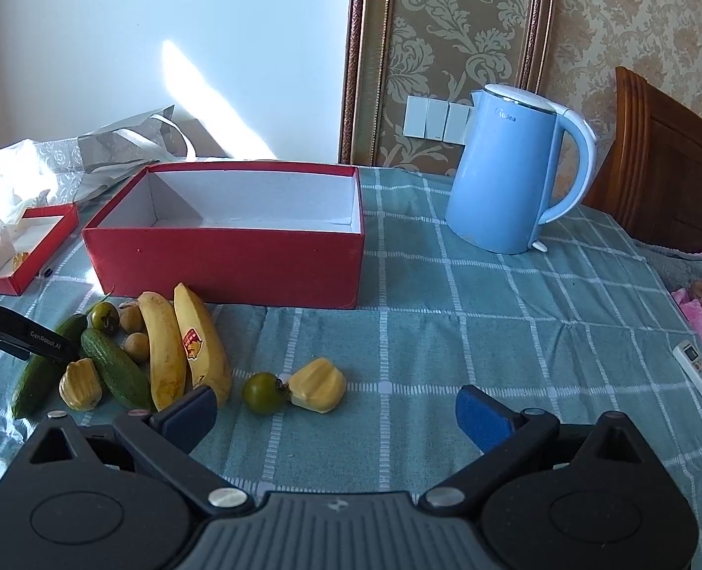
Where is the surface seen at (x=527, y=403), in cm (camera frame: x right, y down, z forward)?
(17.6, 11.5, 32.4)

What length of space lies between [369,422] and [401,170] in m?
0.539

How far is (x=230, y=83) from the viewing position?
29.42 inches

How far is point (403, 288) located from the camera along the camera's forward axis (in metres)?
0.438

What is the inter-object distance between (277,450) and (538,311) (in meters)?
0.348

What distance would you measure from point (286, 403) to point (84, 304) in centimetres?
28.3

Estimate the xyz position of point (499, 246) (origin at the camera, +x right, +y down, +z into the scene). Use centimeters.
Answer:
(21.9, -5.8, 51.6)

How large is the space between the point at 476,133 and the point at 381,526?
20.66 inches

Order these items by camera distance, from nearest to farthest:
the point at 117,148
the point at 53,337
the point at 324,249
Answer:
the point at 53,337
the point at 324,249
the point at 117,148

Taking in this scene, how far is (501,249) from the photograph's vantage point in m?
0.518

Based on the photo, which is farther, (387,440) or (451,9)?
(451,9)

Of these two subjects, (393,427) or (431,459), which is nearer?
(431,459)

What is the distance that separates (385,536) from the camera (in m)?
0.046

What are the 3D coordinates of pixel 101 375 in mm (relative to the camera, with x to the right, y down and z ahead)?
(-228, 81, 276)

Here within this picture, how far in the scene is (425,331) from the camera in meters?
0.385

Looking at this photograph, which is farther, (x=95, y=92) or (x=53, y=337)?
(x=95, y=92)

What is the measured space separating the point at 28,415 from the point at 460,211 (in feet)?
1.989

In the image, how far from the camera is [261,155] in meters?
0.870

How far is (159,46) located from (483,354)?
3.070 ft

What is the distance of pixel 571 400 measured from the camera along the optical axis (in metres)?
0.325

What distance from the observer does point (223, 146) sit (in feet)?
2.800

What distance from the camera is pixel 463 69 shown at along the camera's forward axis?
2.108 feet

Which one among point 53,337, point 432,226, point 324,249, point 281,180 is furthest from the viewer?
point 432,226
